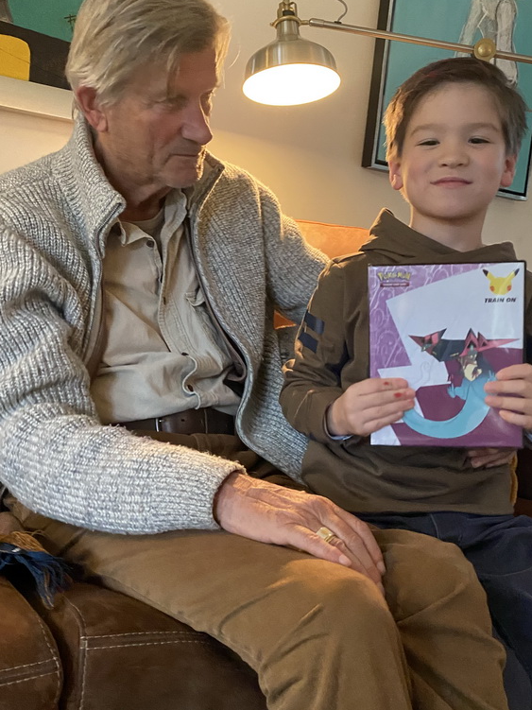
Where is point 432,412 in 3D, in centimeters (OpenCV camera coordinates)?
(22, 8, 99)

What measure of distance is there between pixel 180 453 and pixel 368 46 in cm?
175

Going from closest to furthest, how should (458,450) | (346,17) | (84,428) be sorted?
(84,428) < (458,450) < (346,17)

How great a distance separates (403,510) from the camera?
1.04m

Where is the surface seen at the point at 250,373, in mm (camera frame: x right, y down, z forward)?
(-25, 31, 1224)

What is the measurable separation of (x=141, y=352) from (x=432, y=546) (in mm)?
517

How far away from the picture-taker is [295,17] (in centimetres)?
165

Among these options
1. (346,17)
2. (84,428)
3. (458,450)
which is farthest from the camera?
(346,17)

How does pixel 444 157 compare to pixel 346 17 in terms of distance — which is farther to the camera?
pixel 346 17

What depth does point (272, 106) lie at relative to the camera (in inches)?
81.7

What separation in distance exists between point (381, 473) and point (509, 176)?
0.51 metres

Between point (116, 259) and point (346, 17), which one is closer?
point (116, 259)

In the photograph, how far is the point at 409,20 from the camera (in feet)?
7.47

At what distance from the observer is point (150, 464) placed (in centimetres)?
87

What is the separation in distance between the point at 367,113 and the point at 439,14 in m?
0.41

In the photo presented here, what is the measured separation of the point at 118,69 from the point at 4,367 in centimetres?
47

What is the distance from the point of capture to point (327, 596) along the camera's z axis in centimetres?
73

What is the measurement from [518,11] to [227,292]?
1.89m

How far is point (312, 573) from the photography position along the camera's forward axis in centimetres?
77

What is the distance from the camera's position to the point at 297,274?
1408 mm

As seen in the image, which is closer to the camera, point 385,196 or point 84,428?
point 84,428

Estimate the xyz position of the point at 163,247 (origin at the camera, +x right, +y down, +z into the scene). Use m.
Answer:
(-0.17, -0.18, 1.21)

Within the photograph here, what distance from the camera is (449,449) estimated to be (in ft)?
3.54
